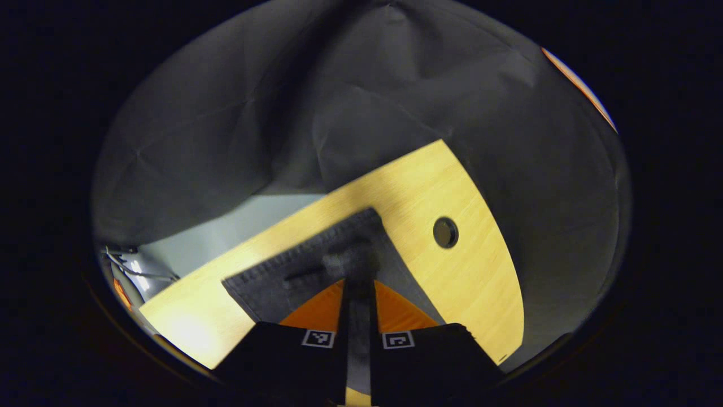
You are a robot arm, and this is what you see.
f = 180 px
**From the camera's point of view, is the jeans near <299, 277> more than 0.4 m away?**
no

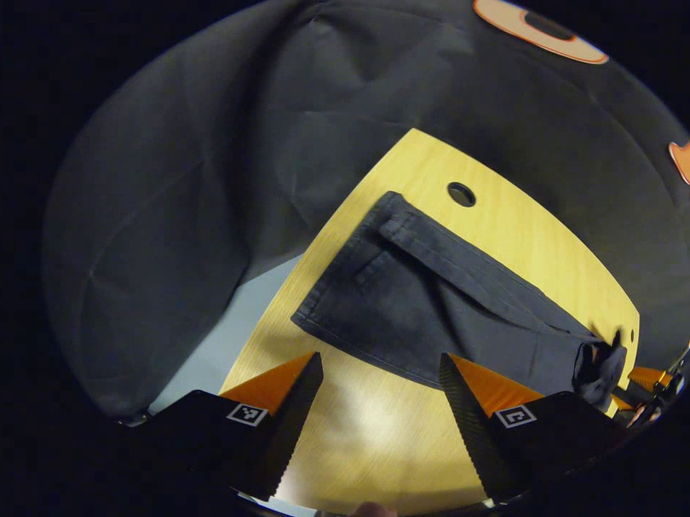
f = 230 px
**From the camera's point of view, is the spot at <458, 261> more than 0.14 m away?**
yes

